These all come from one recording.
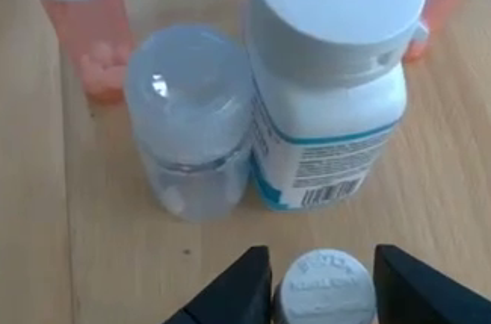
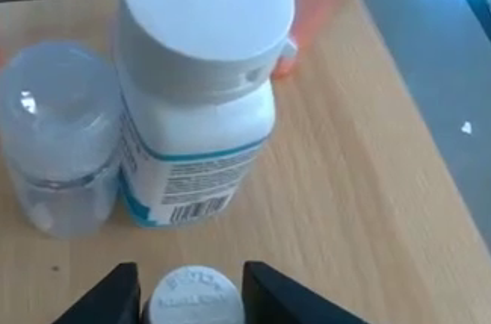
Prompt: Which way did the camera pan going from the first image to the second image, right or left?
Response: Right

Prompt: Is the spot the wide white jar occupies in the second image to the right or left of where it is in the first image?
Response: Left

